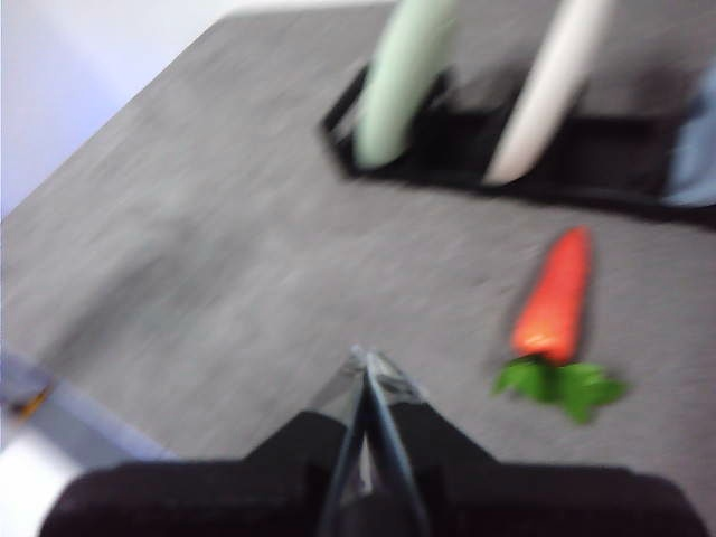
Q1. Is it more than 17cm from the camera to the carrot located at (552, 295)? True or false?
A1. True.

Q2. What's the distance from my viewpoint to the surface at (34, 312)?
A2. About 61cm.

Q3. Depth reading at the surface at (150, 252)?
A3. Maybe 62cm.

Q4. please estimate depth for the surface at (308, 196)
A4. Its depth is about 59cm.

